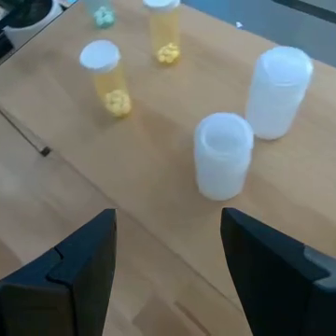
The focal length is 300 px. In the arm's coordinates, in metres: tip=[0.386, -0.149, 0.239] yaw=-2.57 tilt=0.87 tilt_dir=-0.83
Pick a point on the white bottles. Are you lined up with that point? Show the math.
White bottles: pixel (223, 153)
Where the gripper would land, going straight down: (193, 269)
Gap right in the image: about 0.023 m
Gap up in the image: about 0.048 m
Image right, in the arm's axes = (cos(yaw), sin(yaw)) = (cos(-2.57), sin(-2.57)) = (-0.841, -0.541)
Image up, in the arm's axes = (-sin(yaw), cos(yaw)) = (0.541, -0.841)
Move = gap right * image right + gap up * image up = 0.023 * (-0.841, -0.541) + 0.048 * (0.541, -0.841) = (0.007, -0.053) m
Goal = tip + move = (0.386, -0.149) + (0.007, -0.053) = (0.393, -0.202) m
Distance to move = sqrt(0.007^2 + (-0.053)^2) = 0.053 m
Lined up (within 0.02 m)? 0.053 >= 0.02, so no
